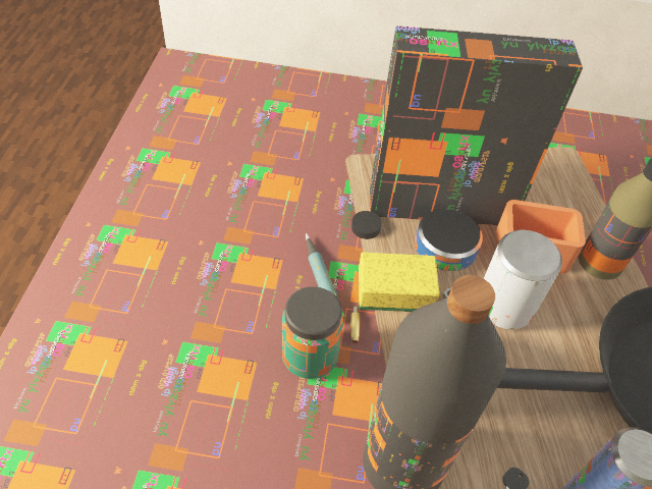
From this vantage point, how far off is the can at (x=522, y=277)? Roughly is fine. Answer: Around 708mm.
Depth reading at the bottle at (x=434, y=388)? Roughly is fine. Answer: Around 470mm.
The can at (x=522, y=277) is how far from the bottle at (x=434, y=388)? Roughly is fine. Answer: Around 283mm.
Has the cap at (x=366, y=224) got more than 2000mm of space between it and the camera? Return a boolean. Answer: False
